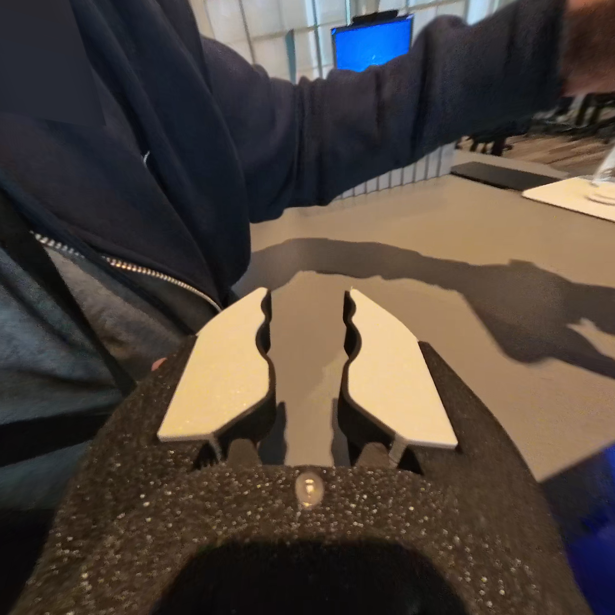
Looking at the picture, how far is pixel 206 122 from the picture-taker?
19.3cm

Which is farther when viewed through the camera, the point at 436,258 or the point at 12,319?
the point at 436,258

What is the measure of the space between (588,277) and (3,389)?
1.697ft

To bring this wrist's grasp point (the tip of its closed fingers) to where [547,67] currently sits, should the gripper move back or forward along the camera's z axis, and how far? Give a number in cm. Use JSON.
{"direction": "forward", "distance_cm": 6.5}

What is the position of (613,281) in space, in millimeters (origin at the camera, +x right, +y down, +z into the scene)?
(342, -29, 289)

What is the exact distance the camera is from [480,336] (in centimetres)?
26.2

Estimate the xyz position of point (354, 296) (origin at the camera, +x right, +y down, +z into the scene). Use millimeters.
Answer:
(22, -5, 120)

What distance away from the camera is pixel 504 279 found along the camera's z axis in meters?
0.32

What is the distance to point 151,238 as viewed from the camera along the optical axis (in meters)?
0.19

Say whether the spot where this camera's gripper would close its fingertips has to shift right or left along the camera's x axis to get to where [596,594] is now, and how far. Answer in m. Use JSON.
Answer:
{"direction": "right", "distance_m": 0.135}

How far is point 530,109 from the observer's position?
0.23m

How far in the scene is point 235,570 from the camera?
40 mm

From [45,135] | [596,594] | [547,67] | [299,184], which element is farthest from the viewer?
[299,184]

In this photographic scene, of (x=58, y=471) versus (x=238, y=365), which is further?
(x=58, y=471)

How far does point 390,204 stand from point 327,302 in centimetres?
36.4

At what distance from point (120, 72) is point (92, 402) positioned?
0.22 metres

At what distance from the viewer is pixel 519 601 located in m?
0.04

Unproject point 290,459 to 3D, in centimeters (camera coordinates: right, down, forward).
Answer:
(-1.4, 12.0, 20.3)

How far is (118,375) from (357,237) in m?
0.41

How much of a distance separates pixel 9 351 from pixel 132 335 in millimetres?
62

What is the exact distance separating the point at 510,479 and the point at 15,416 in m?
0.24

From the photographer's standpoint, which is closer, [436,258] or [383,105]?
[383,105]

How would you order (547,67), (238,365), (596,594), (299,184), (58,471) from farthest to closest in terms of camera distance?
(299,184) → (547,67) → (58,471) → (596,594) → (238,365)

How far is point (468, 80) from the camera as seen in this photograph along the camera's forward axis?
23.0 cm

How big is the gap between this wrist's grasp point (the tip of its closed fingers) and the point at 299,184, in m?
0.23

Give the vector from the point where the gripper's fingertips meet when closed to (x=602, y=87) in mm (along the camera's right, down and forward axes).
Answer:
(245, -175, 70)

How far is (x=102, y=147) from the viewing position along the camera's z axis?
157mm
